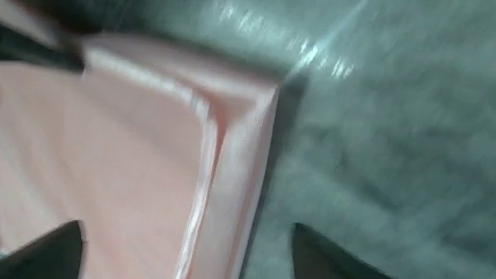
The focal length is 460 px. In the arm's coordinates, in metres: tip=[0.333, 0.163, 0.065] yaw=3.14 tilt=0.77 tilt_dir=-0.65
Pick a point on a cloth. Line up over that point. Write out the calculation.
Cloth: at (144, 148)
Where the gripper would land: (273, 176)
Gap right in the picture ≈ -0.072 m
Gap up in the picture ≈ -0.004 m
Picture right, in the arm's axes = (cos(yaw), sin(yaw)) = (cos(3.14), sin(3.14)) = (-1.000, 0.002)
Picture up, in the arm's axes = (-sin(yaw), cos(yaw)) = (-0.002, -1.000)
Move = gap right * picture right + gap up * picture up = -0.072 * (-1.000, 0.002) + (-0.004) * (-0.002, -1.000) = (0.072, 0.004) m
Goal = tip + move = (0.333, 0.163) + (0.072, 0.004) = (0.405, 0.167) m
Length of the move = sqrt(0.072^2 + 0.004^2) = 0.072 m
Lined up to begin with (within 0.02 m)? 0.072 >= 0.02, so no
